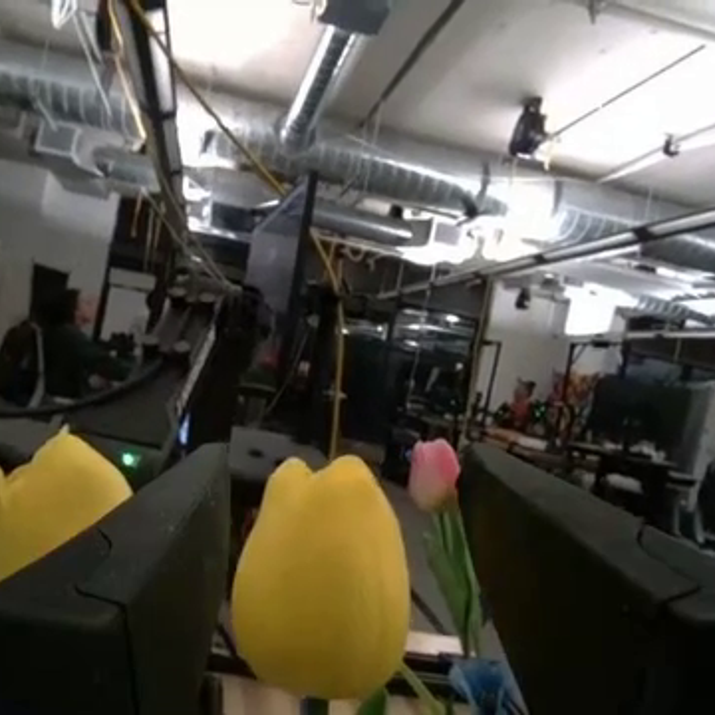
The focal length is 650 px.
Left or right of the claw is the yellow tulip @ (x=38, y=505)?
left

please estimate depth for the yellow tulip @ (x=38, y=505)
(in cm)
11.4 cm

